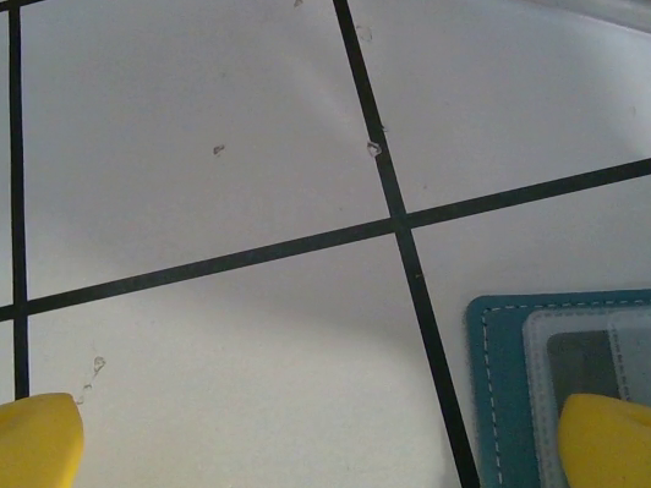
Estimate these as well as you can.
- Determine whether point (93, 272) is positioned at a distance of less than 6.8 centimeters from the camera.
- no
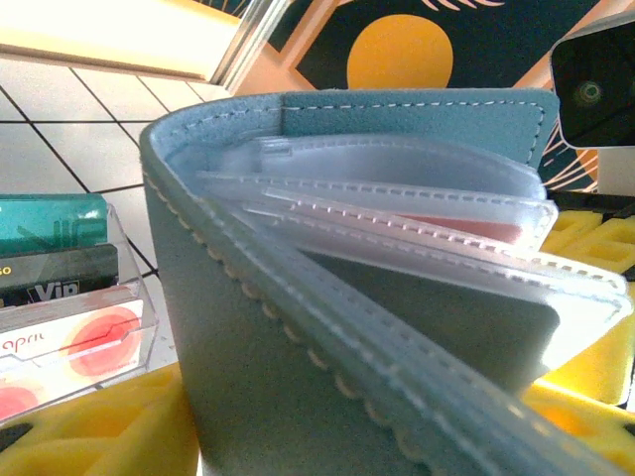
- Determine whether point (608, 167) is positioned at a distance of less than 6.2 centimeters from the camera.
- no
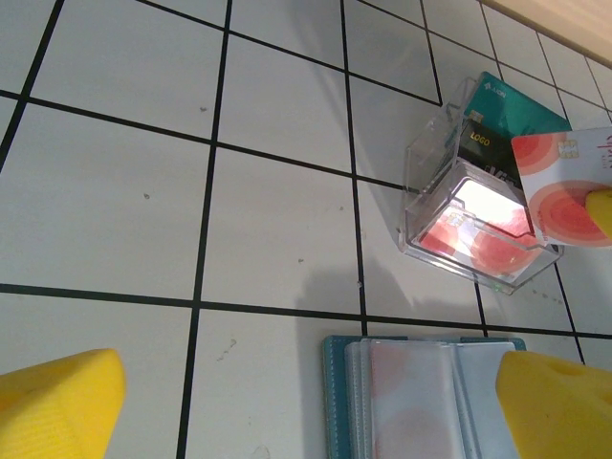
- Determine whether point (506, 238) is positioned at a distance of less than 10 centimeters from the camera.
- no
